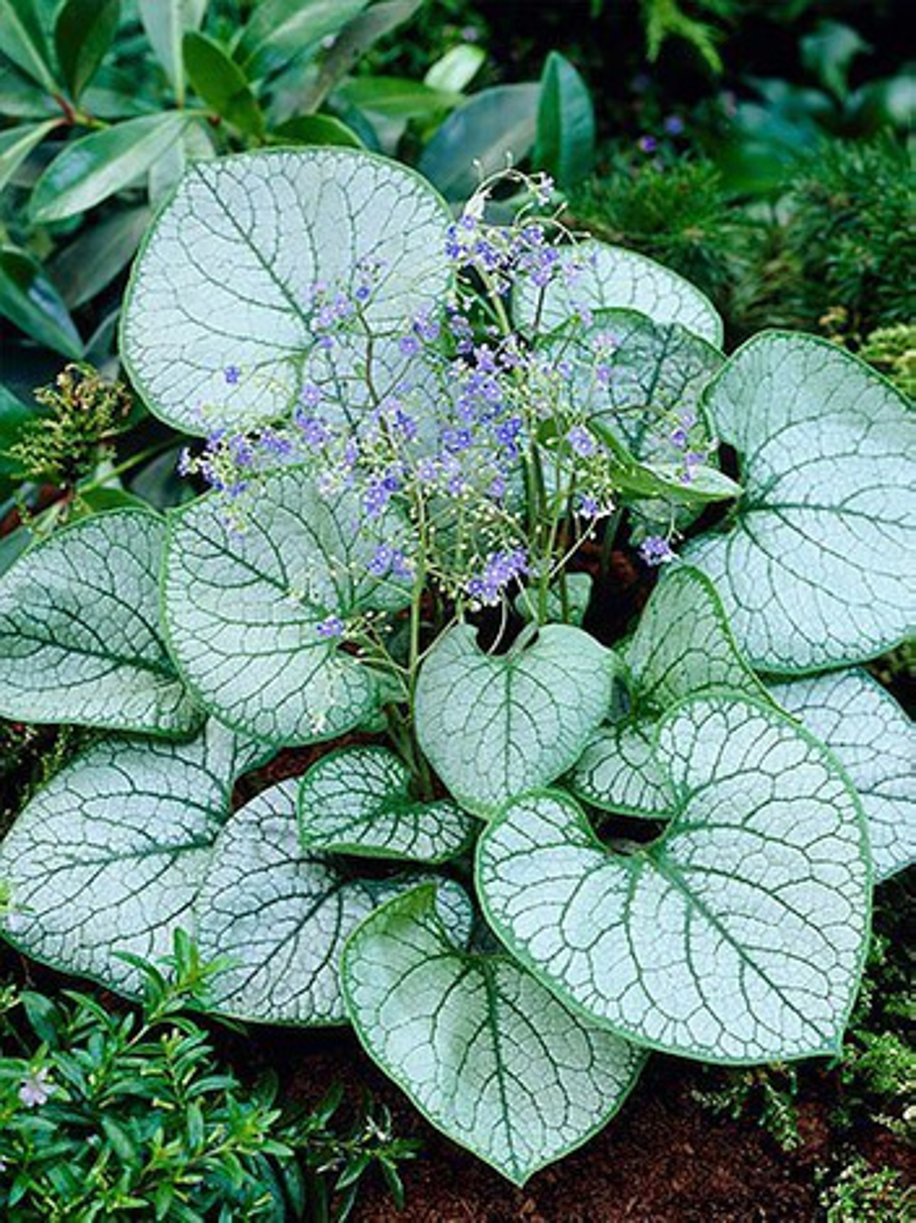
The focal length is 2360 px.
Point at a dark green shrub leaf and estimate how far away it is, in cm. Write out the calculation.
Location: (102, 165)
Endpoints: (32, 209), (186, 115)
Apparent size = √((186 − 32)² + (209 − 115)²) = 180 px
Actual size ≈ 7.3 cm
Distance from the camera = focal length × actual size / apparent size = 2360 × 7.3 / 180 = 95.7 cm
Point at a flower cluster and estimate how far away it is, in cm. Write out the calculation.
Location: (456, 417)
Endpoints: (186, 454), (685, 412)
Apparent size = √((685 − 186)² + (454 − 412)²) = 501 px
Actual size ≈ 16.4 cm
Distance from the camera = focal length × actual size / apparent size = 2360 × 16.4 / 501 = 77.3 cm
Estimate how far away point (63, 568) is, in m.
0.820
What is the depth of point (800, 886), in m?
0.720
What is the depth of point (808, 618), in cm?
80.3
